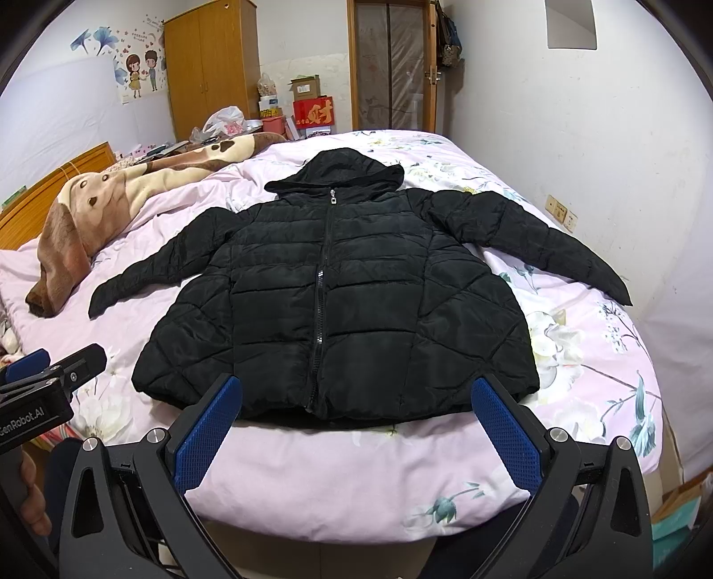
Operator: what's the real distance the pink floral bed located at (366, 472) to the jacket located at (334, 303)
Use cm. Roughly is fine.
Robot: Estimated: 20cm.
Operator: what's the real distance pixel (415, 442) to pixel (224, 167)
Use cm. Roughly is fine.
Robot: Estimated: 111cm.
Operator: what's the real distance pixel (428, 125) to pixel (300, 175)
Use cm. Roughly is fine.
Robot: Estimated: 194cm.
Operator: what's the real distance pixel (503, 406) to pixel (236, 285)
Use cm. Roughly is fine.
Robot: Estimated: 37cm.
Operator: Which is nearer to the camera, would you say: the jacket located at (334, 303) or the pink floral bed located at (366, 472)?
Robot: The pink floral bed, I think.
